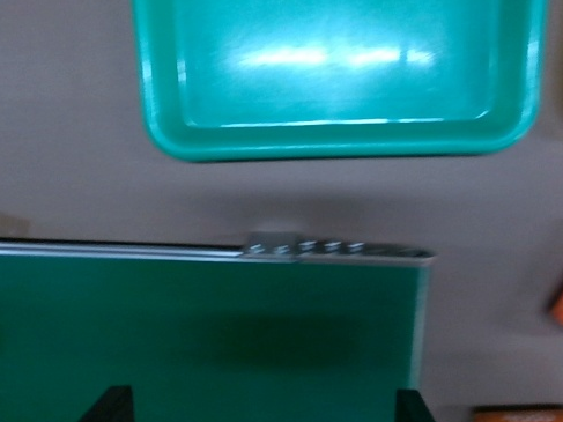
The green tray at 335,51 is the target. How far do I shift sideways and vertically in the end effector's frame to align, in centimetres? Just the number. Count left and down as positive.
-3.8, -16.7
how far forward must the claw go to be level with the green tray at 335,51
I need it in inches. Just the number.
6.0
